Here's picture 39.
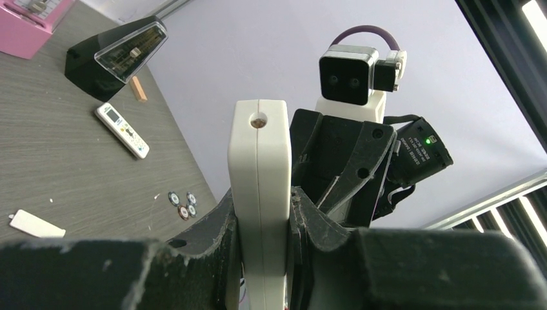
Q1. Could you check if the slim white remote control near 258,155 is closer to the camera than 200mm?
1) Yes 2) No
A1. 1

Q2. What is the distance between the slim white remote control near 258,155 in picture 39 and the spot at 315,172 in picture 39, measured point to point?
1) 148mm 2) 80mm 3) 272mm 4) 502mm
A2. 1

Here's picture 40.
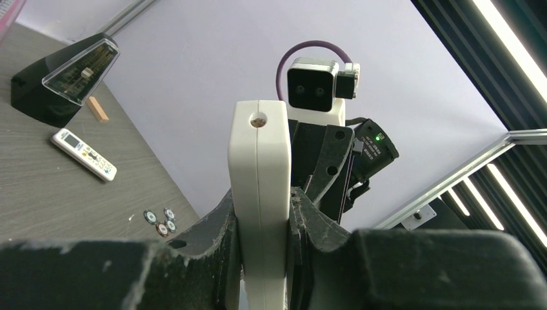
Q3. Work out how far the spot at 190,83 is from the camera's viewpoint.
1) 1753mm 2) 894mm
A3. 2

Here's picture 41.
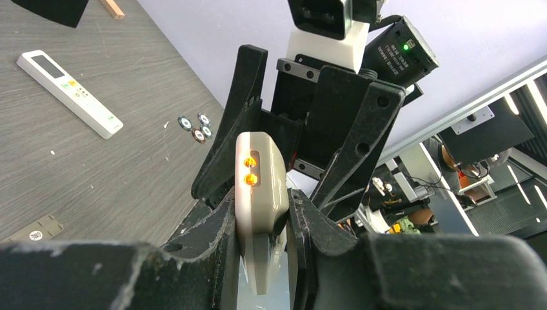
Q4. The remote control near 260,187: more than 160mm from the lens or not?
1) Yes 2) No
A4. 2

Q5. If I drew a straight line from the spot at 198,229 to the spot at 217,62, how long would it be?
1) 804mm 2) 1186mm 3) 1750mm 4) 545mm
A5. 1

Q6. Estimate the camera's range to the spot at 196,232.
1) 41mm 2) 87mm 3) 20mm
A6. 2

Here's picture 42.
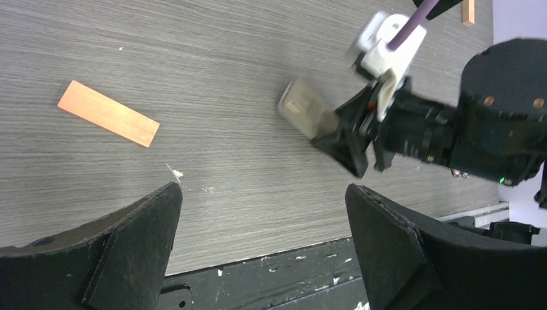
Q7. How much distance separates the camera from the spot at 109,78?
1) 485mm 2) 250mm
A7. 2

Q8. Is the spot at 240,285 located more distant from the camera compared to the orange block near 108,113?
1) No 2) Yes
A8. 2

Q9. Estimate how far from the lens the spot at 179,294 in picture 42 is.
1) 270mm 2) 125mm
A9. 1

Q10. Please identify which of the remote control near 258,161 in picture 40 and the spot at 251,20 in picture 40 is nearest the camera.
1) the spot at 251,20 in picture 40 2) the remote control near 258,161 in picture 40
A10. 2

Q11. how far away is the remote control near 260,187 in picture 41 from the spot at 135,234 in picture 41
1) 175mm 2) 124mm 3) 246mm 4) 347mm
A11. 4

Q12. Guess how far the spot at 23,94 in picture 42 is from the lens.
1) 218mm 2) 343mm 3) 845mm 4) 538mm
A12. 1

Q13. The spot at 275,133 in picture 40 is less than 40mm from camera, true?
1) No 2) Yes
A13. 1

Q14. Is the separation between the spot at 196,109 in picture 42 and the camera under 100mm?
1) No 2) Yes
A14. 1

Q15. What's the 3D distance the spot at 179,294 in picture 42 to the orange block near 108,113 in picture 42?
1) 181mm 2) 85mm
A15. 1

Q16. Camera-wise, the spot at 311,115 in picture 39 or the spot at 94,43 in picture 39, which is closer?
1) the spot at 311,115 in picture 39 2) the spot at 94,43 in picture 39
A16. 1

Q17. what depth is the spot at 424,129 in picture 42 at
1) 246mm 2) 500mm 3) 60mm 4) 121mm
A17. 1

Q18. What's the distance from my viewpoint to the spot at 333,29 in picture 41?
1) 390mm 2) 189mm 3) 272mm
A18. 2

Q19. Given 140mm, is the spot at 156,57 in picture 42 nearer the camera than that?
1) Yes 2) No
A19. 2

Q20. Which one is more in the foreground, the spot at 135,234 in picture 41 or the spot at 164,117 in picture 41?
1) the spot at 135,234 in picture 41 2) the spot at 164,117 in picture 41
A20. 1

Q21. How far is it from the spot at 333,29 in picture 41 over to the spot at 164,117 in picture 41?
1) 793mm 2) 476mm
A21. 2

